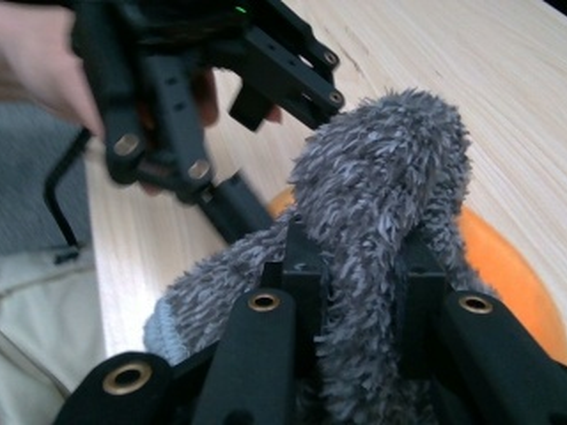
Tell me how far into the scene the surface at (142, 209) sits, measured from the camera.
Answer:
27.6 centimeters
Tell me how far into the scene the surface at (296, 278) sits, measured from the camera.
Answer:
7.2 centimeters
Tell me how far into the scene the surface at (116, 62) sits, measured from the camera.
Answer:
13.0 centimeters
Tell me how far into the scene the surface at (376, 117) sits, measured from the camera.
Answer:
8.2 centimeters
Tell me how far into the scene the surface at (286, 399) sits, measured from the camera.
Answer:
4.8 centimeters
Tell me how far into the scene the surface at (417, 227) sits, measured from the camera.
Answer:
8.6 centimeters
